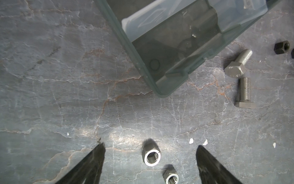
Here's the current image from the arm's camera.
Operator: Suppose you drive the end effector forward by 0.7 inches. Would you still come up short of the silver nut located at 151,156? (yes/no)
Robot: yes
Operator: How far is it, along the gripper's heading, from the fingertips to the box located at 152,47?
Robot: Close to 8.8 centimeters.
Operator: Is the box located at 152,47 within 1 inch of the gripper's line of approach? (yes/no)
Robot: no
